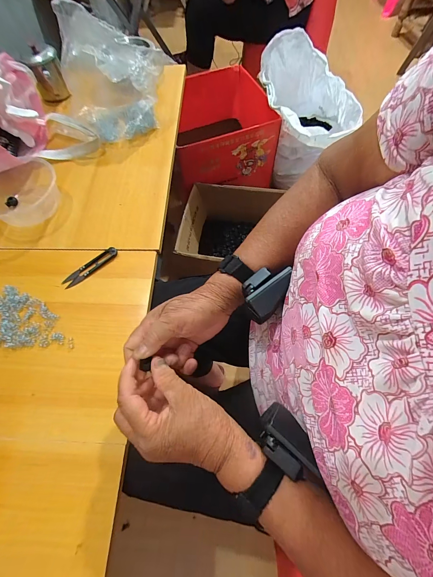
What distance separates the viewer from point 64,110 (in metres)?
0.661

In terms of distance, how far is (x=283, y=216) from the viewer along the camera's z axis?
308 millimetres

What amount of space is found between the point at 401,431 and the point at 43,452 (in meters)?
0.408

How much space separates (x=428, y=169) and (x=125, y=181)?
50.5 cm

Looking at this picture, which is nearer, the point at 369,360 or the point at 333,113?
the point at 369,360

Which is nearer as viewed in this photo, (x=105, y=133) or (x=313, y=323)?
(x=313, y=323)

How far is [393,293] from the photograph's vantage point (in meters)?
0.164

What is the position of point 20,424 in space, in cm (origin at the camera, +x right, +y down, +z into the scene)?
(-26.7, 18.6, 36.2)

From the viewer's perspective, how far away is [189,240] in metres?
0.903

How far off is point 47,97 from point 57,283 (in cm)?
53.5

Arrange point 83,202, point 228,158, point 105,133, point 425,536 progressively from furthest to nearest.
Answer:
point 228,158, point 105,133, point 83,202, point 425,536

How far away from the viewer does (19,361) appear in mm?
395

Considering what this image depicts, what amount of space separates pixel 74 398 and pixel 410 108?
480 mm

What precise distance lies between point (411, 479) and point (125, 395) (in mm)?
227

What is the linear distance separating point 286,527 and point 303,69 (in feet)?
3.638

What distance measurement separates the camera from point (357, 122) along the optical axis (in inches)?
28.27

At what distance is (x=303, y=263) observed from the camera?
0.242 m

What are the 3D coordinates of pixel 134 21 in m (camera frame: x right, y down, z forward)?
(-0.442, -1.437, 1.431)

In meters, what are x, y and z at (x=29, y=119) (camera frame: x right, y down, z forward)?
(-0.391, -0.354, 0.557)

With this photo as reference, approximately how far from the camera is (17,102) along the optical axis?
560 mm

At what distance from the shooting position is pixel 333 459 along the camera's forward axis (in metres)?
0.198

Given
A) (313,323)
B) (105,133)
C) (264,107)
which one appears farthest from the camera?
(264,107)

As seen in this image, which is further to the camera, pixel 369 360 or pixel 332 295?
pixel 332 295
